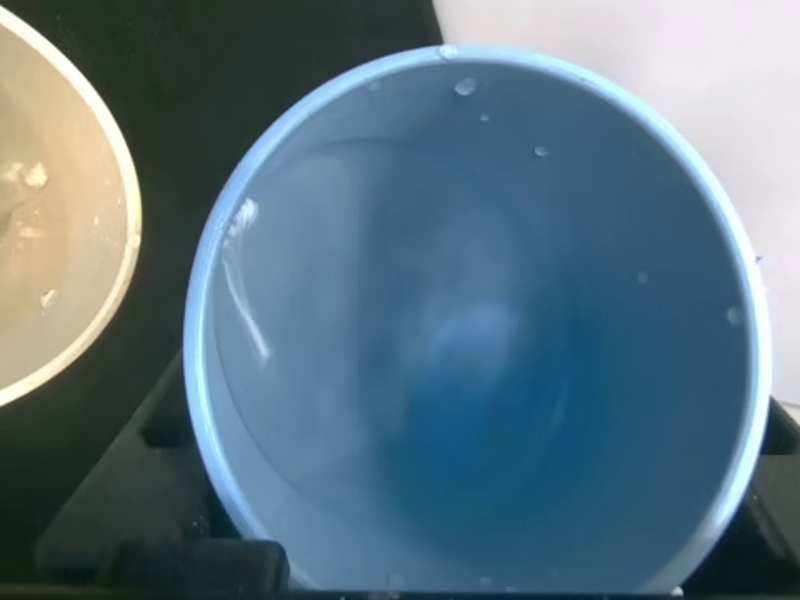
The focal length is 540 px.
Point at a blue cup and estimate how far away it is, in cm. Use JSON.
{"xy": [480, 344], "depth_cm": 12.4}
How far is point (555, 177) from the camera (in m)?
0.099
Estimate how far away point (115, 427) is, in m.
0.216
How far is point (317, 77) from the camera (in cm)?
27.1
